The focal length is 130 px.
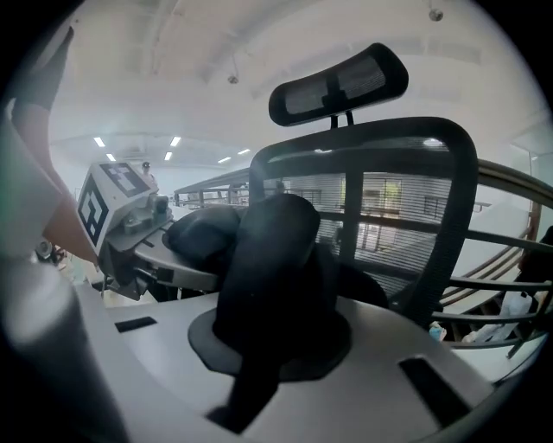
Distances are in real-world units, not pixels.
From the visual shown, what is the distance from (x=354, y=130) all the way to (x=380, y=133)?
0.186 feet

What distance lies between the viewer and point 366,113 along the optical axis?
2964mm

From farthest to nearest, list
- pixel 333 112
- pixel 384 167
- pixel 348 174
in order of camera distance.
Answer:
pixel 348 174, pixel 384 167, pixel 333 112

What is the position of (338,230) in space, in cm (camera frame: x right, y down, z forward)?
(24.0, 4.1, 47.4)

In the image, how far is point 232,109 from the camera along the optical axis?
3078 millimetres

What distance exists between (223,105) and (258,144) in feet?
6.951

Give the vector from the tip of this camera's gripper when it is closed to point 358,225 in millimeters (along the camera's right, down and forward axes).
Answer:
(304, -34, 319)

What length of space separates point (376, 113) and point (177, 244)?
5409 mm

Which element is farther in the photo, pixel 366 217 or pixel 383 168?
pixel 366 217

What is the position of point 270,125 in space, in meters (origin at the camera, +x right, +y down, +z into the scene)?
(-0.182, -3.435, 4.168)

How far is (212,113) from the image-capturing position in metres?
2.931

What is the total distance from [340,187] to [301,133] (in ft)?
18.495

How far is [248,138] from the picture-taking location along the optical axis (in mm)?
4343

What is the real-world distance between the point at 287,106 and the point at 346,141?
20.4cm

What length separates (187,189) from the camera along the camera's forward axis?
165.5cm

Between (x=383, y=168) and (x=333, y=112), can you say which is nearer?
(x=333, y=112)

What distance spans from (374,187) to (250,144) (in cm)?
529.9

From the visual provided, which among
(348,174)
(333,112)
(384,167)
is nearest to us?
(333,112)

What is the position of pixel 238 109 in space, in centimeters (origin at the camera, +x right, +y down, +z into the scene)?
(-113.4, -331.7, 315.0)

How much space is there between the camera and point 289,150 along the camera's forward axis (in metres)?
0.350

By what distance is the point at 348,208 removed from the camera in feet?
1.432

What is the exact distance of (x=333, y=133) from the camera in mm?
266

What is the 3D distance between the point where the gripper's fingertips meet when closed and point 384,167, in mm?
463

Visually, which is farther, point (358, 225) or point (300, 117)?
point (358, 225)

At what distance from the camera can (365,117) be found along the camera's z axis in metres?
3.119
